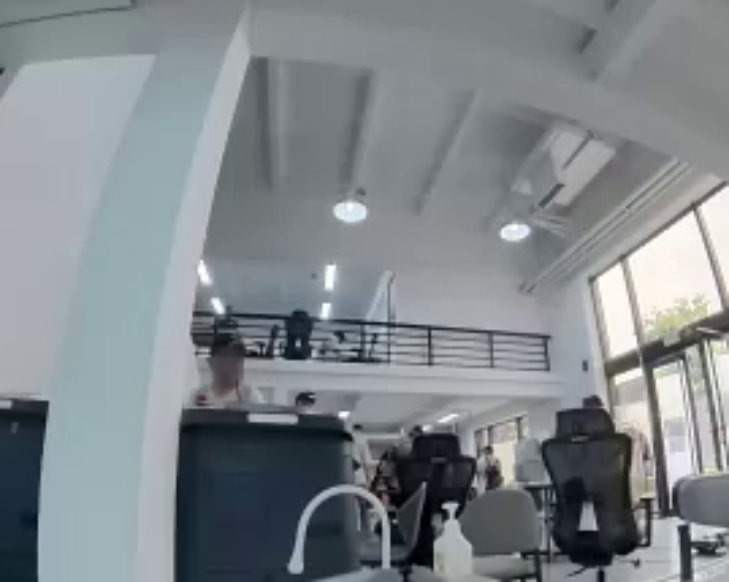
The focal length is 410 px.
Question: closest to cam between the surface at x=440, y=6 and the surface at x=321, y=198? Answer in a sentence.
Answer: Checking the surface at x=440, y=6 against the surface at x=321, y=198, the one with less depth is the surface at x=440, y=6.

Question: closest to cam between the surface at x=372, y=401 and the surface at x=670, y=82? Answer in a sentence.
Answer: Checking the surface at x=372, y=401 against the surface at x=670, y=82, the one with less depth is the surface at x=670, y=82.

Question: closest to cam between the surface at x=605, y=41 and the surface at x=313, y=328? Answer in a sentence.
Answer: Checking the surface at x=605, y=41 against the surface at x=313, y=328, the one with less depth is the surface at x=605, y=41.

